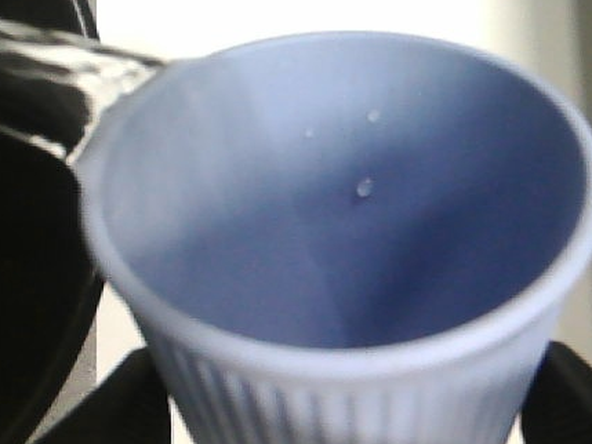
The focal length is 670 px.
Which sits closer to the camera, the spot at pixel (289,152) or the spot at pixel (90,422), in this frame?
The spot at pixel (90,422)
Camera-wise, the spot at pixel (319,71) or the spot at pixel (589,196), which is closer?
The spot at pixel (589,196)
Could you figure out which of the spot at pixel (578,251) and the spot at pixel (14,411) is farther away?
The spot at pixel (14,411)
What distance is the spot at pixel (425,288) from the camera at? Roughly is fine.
0.16 meters
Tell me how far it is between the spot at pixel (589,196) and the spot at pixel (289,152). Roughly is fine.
0.07 meters
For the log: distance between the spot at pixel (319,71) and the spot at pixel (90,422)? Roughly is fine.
0.09 meters
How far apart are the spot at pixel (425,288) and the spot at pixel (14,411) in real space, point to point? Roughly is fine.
0.10 meters
